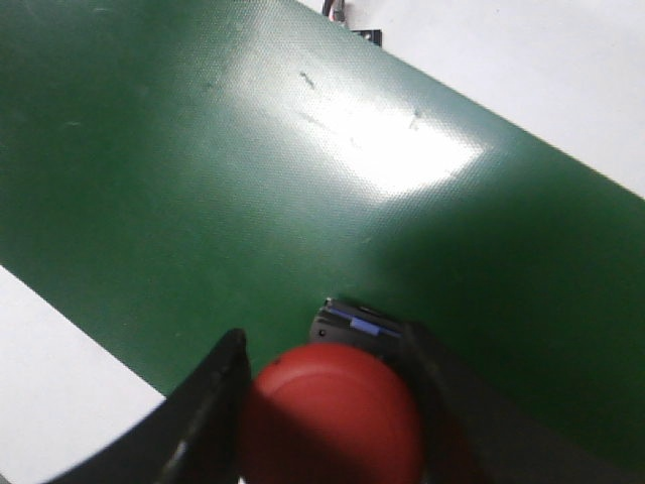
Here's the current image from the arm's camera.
* **farther from viewpoint the spot at pixel (182, 387) vs the spot at pixel (277, 338):** The spot at pixel (277, 338)
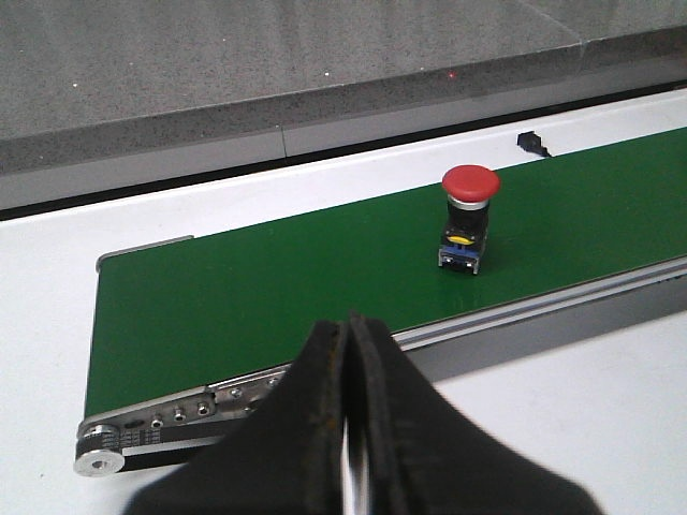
* **farther from viewpoint the spot at pixel (351, 34) vs the spot at pixel (579, 417):** The spot at pixel (351, 34)
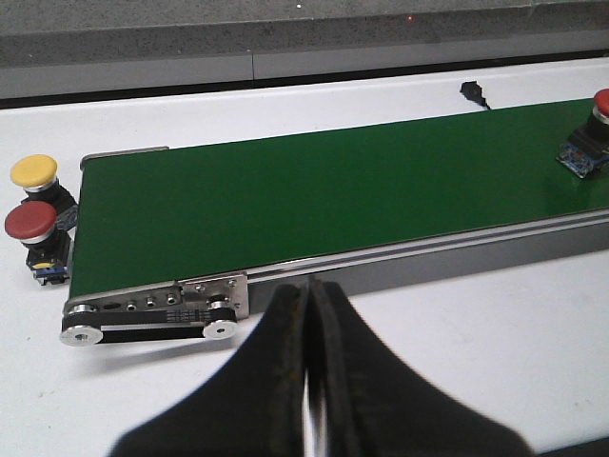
* **farther from viewpoint the spot at pixel (128, 196) vs the spot at pixel (229, 27):** The spot at pixel (229, 27)
